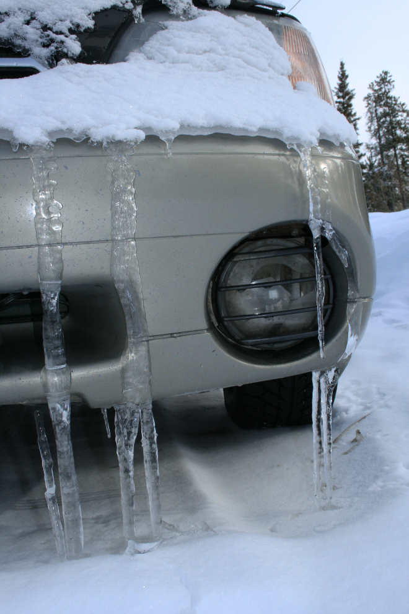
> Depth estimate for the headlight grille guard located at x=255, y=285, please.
~849 millimetres.
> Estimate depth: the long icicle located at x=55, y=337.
~805 millimetres.
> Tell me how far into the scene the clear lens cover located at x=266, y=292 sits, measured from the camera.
~862 millimetres.
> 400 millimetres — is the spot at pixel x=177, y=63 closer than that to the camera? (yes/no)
No.
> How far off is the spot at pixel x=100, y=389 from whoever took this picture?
~807 millimetres.
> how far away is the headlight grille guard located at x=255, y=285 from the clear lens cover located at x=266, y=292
~25 millimetres.
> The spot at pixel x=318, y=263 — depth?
~867 millimetres.
